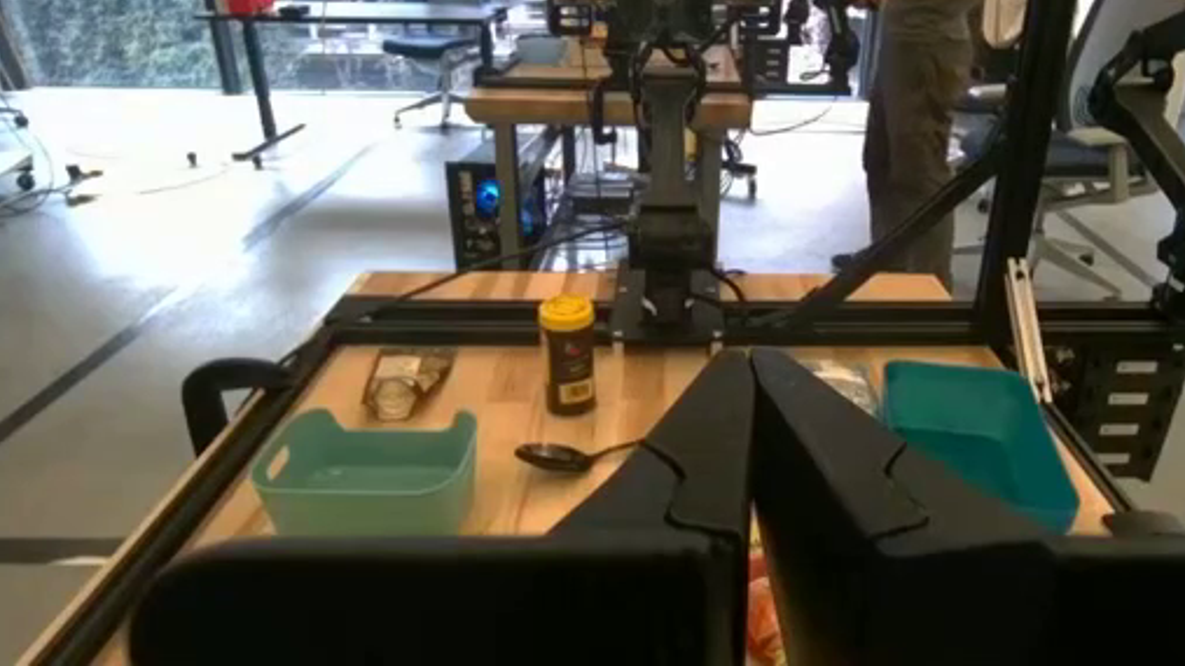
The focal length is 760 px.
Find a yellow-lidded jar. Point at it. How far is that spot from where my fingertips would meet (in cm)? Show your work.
Where the fingertips would meet: at (757, 385), depth ≈ 11.0 cm
Yellow-lidded jar: at (566, 314), depth ≈ 68.6 cm
Forward = object depth − fingertip depth = 68.6 − 11.0 = 57.6 cm
Right of the fingertips ≈ -11.9 cm
Down from the fingertips ≈ 3.7 cm
Distance = √(forward² + right² + down²) = √(57.6² + (-11.9)² + 3.7²) = 58.9 cm
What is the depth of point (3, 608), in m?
1.491
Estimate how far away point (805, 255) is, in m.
2.959
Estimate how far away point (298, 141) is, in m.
4.407
